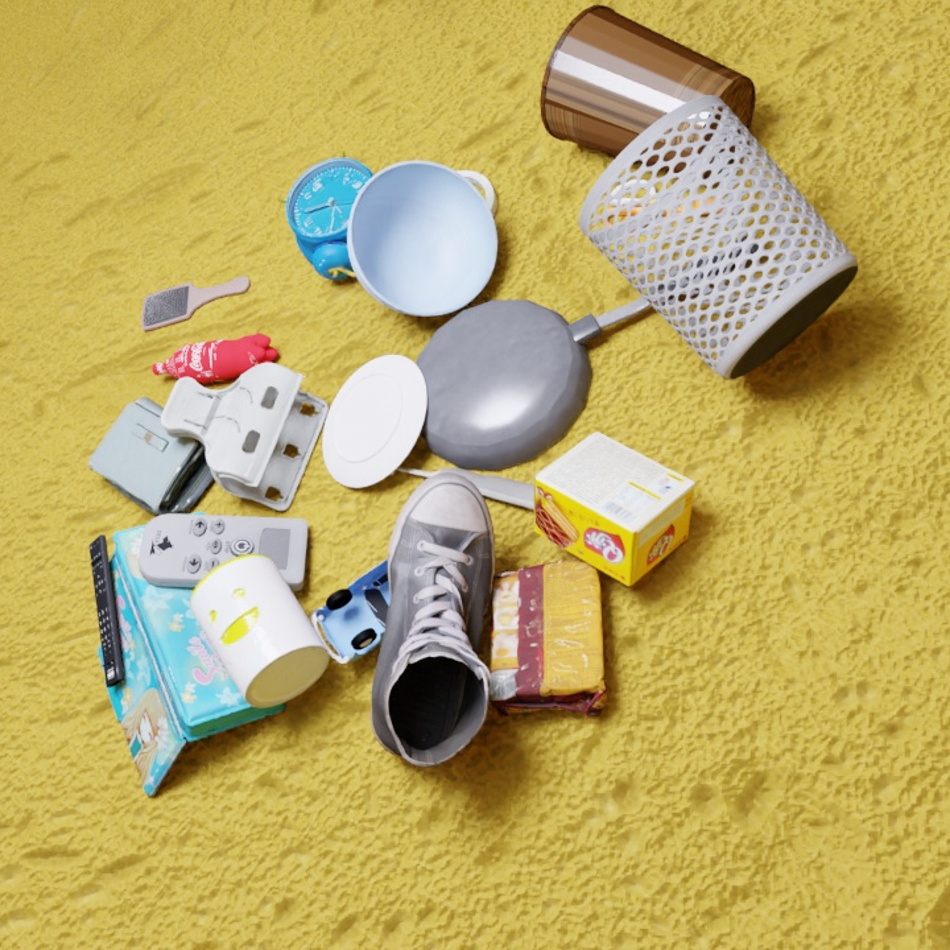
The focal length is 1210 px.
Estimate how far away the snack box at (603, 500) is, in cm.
99.4
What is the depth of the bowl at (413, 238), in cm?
119.1
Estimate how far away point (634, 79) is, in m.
1.093
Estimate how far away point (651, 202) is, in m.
1.157
